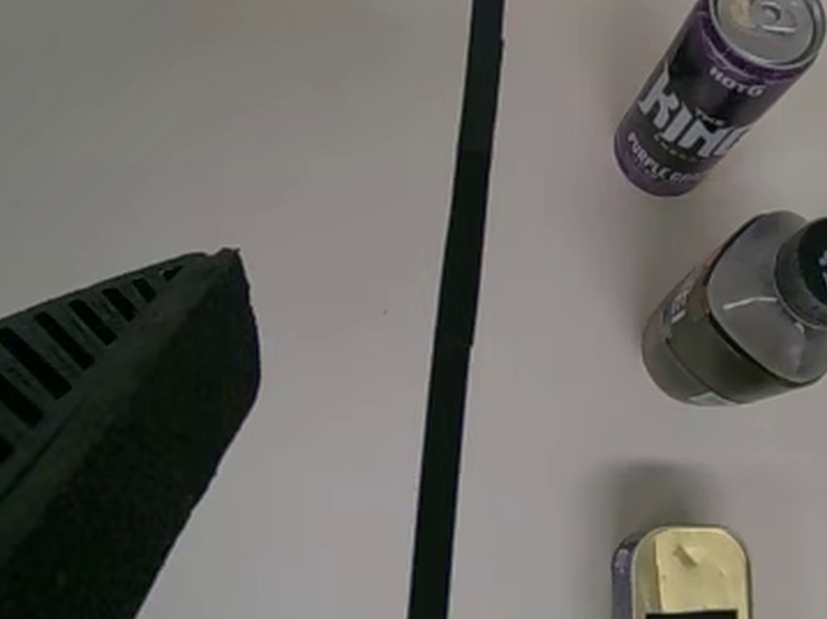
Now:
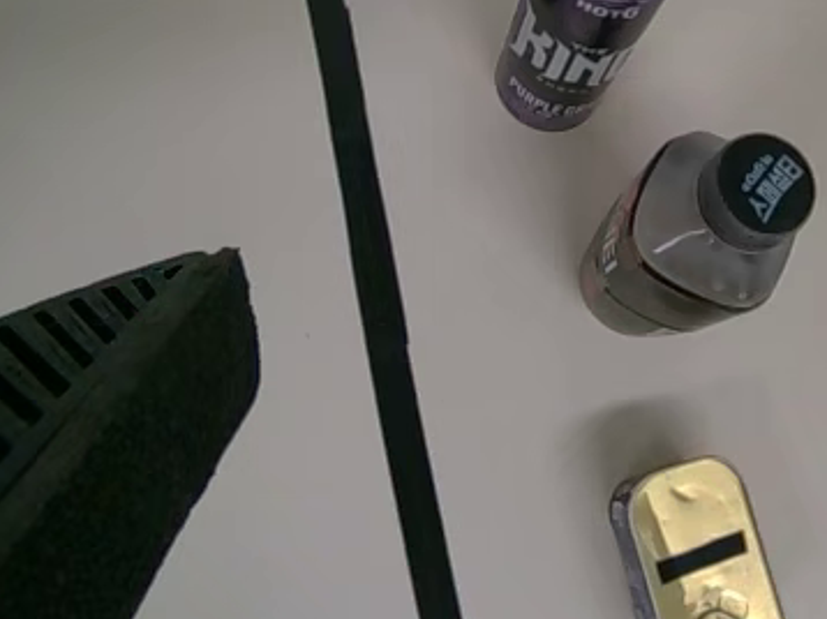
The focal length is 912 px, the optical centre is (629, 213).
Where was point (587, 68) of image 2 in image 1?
[703, 136]
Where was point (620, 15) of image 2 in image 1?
[745, 90]
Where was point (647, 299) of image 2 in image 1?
[704, 357]
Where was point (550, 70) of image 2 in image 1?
[669, 131]
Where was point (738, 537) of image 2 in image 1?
[731, 614]
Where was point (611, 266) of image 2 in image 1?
[678, 316]
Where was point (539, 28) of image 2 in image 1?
[669, 89]
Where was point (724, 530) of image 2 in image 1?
[719, 603]
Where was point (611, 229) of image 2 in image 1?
[685, 285]
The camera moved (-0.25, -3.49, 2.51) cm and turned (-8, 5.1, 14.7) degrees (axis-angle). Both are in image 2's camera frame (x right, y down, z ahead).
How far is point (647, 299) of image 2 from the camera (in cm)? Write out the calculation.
Match in image 1: (704, 357)
Lens distortion: small
With the camera's turn undone = (704, 357) rotated by (8, -5.1, -14.7) degrees = (640, 216)
Shift in y = 216 - 299 = -83 px
Pixels from centre = 216 - 213 = 3 px
Depth = (focal length * move down - pixels from centre * move ahead) / shift = (912 * (-3.49) - 3 * 2.51) / (-83) = (-3182.88 - 7.53) / (-83) = -3190.41 / (-83) = 38.4 cm
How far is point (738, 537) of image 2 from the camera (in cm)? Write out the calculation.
Match in image 1: (731, 614)
Lens distortion: small
With the camera's turn undone = (731, 614) rotated by (8, -5.1, -14.7) degrees = (724, 442)
Shift in y = 442 - 537 = -95 px
Pixels from centre = 442 - 213 = 229 px
Depth = (focal length * move down - pixels from centre * move ahead) / shift = (912 * (-3.49) - 229 * 2.51) / (-95) = (-3182.88 - 574.79) / (-95) = -3757.67 / (-95) = 39.6 cm
